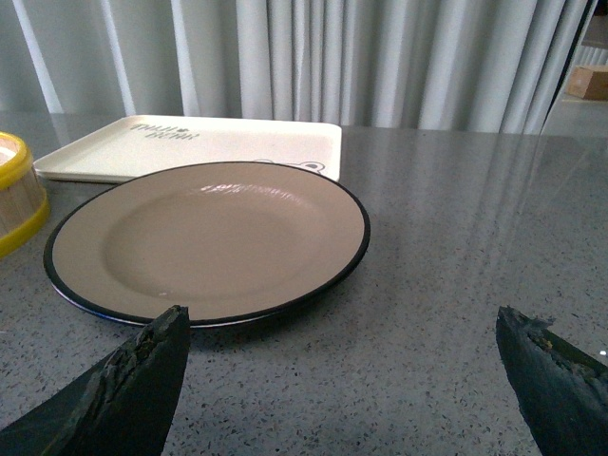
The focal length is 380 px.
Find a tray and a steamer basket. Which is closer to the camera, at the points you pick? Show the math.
Tray: at (136, 146), depth ~ 57.8 cm
Steamer basket: at (24, 203), depth ~ 33.6 cm
Compare the depths: 33.6 < 57.8
Closer to the camera: steamer basket
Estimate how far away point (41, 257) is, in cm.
32.1
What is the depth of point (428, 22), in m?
0.626
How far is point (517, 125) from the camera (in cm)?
67.8
